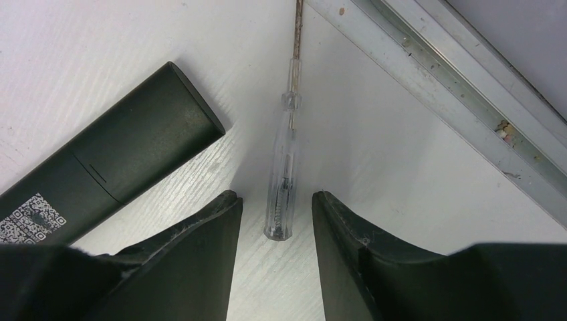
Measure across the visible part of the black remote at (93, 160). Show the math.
Real span ~ 3.9 cm
Opposite edges: (75, 136), (127, 203)
Span in pixels = sqrt((127 - 75)**2 + (203 - 136)**2) = 85 px
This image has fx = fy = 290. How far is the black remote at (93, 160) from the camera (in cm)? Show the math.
Depth = focal length * real span / span in pixels = 290 * 3.9 / 85 = 13.3 cm
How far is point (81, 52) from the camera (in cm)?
13.3
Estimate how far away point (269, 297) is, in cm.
17.1
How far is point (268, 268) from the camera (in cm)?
16.5
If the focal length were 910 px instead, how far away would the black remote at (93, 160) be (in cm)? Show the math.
Depth = focal length * real span / span in pixels = 910 * 3.9 / 85 = 41.8 cm
